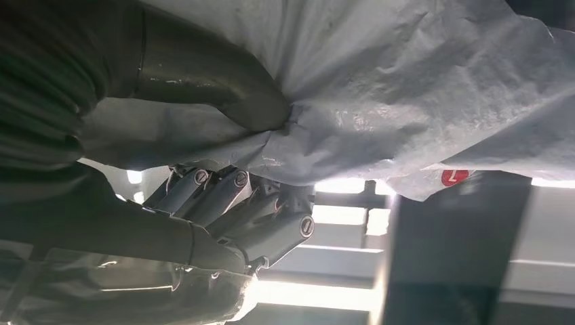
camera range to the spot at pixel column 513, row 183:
0.275 m
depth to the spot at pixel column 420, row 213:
0.298 m
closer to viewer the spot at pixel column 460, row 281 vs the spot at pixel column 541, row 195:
the spot at pixel column 541, row 195
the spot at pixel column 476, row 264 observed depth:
0.317 m
